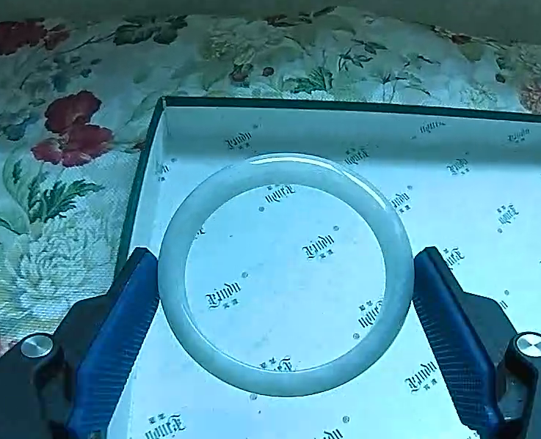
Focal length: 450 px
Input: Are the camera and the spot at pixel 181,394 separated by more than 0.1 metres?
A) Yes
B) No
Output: A
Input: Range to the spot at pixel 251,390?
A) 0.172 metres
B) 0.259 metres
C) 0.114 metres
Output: C
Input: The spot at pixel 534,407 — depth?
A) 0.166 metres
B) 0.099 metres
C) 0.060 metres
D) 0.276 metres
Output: C
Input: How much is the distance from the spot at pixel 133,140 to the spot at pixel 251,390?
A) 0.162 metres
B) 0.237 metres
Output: B
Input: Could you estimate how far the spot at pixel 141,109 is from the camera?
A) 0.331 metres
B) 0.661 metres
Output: A
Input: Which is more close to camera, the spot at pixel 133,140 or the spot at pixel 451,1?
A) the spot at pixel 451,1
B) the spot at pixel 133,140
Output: B
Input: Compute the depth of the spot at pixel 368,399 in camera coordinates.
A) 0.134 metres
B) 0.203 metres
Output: B
